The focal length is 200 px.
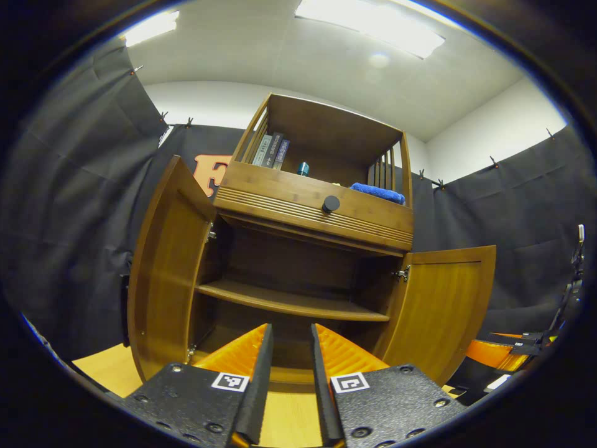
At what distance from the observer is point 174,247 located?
27.0cm

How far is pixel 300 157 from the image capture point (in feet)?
3.185

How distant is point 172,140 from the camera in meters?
1.034

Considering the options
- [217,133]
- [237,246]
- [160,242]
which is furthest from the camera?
[217,133]

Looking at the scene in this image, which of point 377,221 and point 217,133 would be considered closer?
point 377,221

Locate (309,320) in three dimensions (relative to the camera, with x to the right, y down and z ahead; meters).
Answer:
(0.050, 0.480, 0.776)

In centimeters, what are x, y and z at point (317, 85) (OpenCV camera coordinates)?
(21.1, -168.2, 163.4)

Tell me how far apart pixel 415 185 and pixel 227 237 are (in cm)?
111.4

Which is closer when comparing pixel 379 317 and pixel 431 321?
pixel 431 321

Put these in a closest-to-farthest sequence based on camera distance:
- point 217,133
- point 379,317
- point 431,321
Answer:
point 431,321, point 379,317, point 217,133

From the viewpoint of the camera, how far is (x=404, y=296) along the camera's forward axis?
0.462 m

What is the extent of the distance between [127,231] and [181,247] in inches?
34.52

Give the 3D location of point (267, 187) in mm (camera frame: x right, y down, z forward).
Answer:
(-81, -108, 504)

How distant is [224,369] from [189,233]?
321mm

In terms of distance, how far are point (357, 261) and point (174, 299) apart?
77.0cm

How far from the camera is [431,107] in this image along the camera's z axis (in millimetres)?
1431

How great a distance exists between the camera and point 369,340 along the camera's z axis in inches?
21.07

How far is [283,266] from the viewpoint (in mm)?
824

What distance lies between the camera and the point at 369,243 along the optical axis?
0.519m

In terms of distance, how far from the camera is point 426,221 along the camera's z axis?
102.2cm

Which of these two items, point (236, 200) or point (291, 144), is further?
point (291, 144)

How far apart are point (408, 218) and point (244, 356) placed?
23.51 inches

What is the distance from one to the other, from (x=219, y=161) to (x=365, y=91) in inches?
67.79
